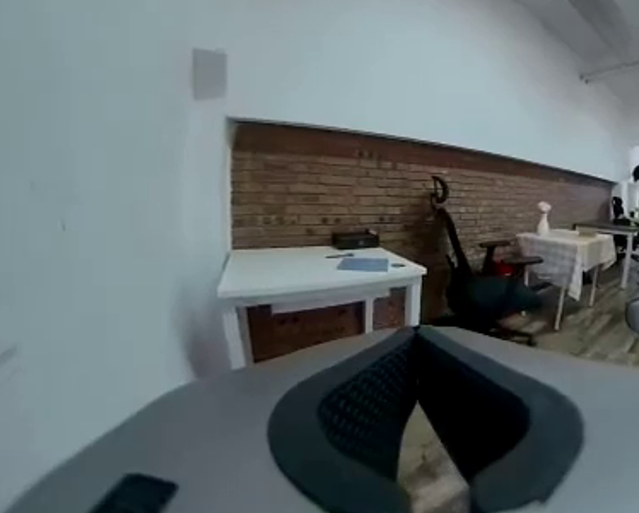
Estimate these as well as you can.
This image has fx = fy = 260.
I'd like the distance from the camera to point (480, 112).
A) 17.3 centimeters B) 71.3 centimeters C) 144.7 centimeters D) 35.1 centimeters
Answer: C
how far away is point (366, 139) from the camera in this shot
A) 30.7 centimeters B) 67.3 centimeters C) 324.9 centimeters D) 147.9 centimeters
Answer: D
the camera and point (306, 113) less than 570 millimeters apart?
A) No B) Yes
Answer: A
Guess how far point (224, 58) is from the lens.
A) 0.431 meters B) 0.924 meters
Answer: B
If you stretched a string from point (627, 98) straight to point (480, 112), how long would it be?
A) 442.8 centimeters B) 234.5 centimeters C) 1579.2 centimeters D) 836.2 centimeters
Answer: A
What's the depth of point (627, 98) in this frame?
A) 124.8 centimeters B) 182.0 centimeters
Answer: B
